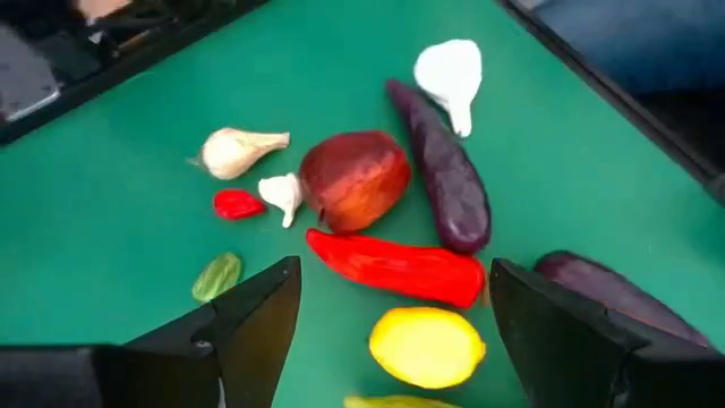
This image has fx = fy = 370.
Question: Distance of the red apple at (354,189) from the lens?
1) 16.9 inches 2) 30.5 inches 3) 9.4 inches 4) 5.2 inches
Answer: 3)

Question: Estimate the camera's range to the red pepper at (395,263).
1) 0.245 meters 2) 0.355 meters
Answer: 1)

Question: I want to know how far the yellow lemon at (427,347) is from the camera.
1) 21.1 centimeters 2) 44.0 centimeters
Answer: 1)

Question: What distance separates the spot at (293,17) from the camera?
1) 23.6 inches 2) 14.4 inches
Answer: 2)

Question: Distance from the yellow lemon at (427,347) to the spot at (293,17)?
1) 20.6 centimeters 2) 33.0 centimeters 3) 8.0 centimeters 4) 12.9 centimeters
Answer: 2)

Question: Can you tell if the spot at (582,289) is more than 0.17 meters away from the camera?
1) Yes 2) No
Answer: 1)

